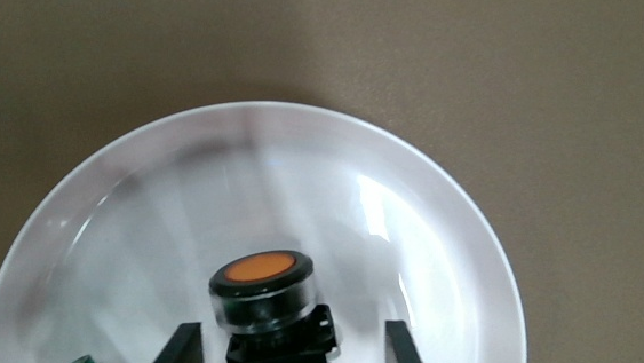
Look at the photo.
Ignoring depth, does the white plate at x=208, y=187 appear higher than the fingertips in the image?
Yes.
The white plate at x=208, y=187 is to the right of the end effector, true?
No.
